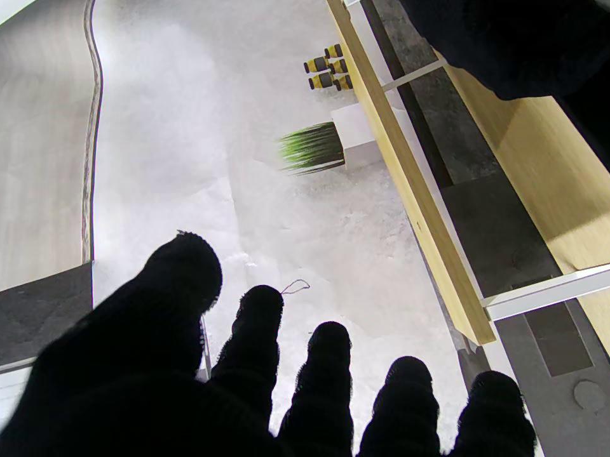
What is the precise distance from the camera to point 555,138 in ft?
1.10

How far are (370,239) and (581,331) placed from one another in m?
0.28

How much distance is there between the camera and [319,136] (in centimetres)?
62.2

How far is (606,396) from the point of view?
1.394ft

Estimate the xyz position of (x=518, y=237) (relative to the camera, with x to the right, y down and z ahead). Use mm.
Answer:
(298, 13, 511)

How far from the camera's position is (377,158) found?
1.934ft

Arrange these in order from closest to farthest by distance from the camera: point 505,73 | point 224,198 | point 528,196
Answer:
point 505,73
point 528,196
point 224,198

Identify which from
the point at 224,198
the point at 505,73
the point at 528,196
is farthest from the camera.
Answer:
the point at 224,198

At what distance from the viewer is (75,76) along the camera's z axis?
2.501 feet

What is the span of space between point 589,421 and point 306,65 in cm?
68.3

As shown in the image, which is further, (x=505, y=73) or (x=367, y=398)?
(x=367, y=398)

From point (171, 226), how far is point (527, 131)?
1.729 feet

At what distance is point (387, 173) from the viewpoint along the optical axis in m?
0.58

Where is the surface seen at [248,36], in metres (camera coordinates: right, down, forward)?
(-0.122, -0.405, 0.727)

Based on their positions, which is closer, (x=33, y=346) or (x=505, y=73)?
(x=505, y=73)

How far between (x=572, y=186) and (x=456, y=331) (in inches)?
9.25

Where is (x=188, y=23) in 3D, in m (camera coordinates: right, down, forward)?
(-0.264, -0.460, 0.764)

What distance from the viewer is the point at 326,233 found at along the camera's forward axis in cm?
56.5

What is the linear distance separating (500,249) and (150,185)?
590mm

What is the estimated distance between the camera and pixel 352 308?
524 millimetres

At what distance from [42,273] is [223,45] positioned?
58.1cm

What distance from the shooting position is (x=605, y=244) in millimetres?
323
